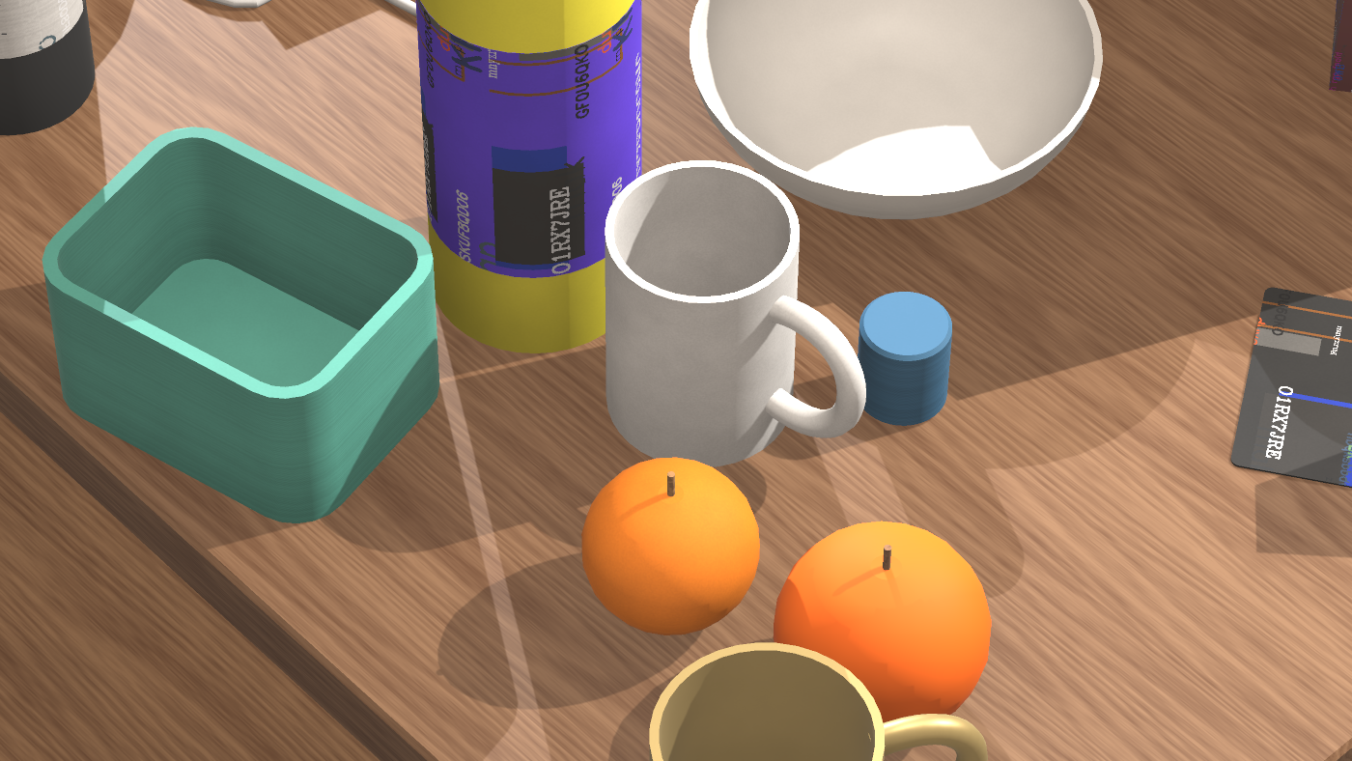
Estimate the camera's range to the bowl at (896, 95). No need to be exact.
5 ft

Give me the range from the camera to the mug at (715, 347).
A. 8 ft
B. 5 ft
C. 3 ft
D. 2 ft
B

the depth at the cylinder at (905, 357)?
A. 3 ft
B. 5 ft
B

Under 4 ft from the camera, the bin at (251, 306)?
A. Yes
B. No
B

